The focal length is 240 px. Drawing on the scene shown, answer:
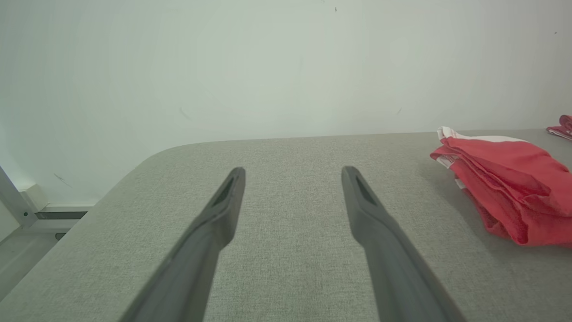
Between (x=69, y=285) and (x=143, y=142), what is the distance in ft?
1.783

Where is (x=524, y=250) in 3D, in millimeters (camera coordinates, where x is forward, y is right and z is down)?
(218, 242, 91)

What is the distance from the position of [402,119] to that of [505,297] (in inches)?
22.04

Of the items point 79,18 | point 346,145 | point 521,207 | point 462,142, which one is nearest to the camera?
point 521,207

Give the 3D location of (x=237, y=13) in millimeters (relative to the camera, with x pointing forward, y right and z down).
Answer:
(556, -114, -349)

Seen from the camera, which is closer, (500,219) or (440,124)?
(500,219)

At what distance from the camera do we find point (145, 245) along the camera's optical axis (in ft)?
0.868

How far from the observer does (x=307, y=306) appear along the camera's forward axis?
0.644 ft

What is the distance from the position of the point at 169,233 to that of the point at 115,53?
0.558 m

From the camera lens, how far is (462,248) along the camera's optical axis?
22.6cm

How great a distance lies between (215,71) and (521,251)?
0.660m

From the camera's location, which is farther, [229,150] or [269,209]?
[229,150]

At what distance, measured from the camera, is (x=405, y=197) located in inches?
11.52

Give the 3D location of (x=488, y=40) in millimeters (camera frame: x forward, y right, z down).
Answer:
(570, 520, -311)

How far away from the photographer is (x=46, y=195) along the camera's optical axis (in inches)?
31.24

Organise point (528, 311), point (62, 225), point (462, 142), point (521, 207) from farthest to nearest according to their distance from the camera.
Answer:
1. point (62, 225)
2. point (462, 142)
3. point (521, 207)
4. point (528, 311)

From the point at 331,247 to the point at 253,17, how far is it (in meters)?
0.552

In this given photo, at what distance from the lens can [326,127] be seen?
0.681 metres

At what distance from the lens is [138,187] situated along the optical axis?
1.256ft

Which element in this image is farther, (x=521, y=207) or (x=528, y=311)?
(x=521, y=207)

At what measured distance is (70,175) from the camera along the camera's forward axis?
2.473ft

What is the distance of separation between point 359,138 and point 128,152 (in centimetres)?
67.3

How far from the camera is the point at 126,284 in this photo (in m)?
0.223
